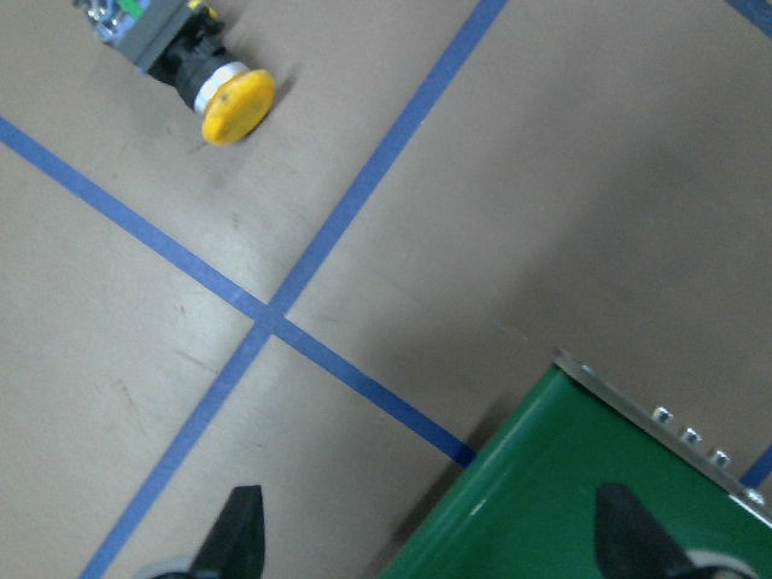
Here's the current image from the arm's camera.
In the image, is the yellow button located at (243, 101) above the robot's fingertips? Yes.
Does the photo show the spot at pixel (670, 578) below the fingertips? Yes.
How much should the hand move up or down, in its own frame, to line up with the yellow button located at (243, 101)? It's 5in up.
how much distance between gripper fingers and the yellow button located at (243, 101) The yellow button located at (243, 101) is 7in away.
